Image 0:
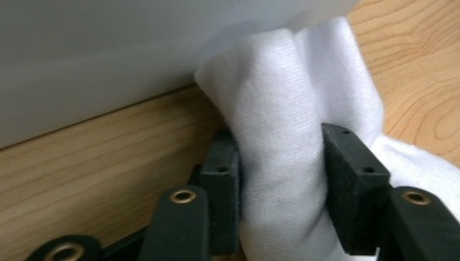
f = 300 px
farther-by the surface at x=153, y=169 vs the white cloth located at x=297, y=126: 0.052 meters.
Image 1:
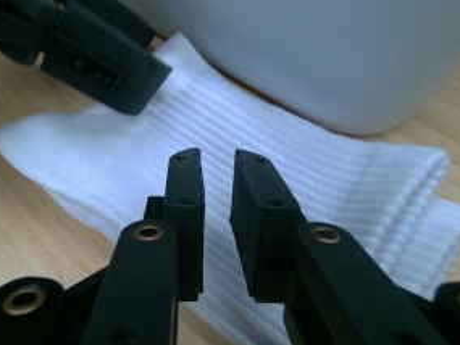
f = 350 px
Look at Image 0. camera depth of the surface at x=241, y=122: 0.089 meters.
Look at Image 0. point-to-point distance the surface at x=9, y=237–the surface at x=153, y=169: 0.055 meters.
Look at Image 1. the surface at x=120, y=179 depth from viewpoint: 0.131 meters.
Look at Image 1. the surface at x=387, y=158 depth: 0.137 meters.
